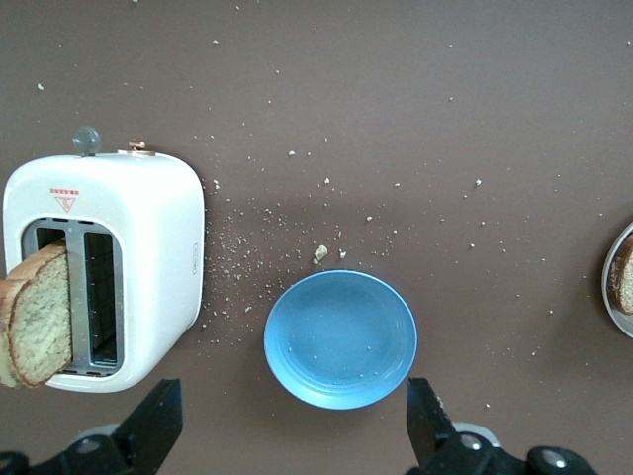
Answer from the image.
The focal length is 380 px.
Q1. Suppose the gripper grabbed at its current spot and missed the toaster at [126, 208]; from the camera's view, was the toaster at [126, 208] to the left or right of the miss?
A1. Left.

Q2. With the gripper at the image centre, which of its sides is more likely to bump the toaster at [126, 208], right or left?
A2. Left.

